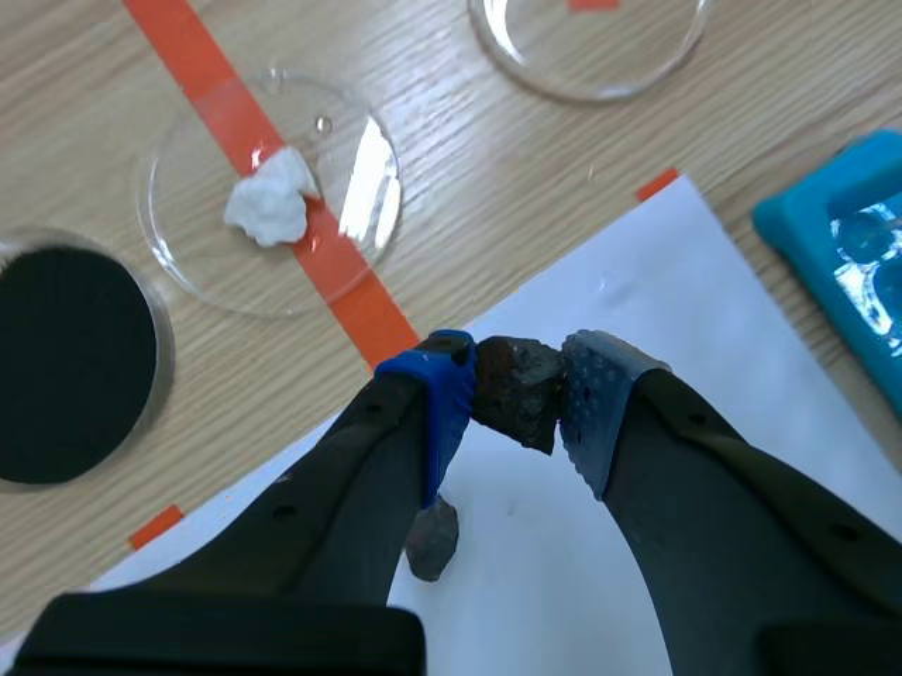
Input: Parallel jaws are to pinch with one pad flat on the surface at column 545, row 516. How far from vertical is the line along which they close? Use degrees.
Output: 0°
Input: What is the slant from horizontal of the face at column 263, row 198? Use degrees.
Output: 12°
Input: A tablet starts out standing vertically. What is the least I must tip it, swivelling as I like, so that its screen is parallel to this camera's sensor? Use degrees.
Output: 83°
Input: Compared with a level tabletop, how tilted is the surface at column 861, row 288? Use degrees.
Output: 6°
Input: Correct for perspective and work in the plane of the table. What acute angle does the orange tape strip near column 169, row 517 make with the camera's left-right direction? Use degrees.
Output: 38°
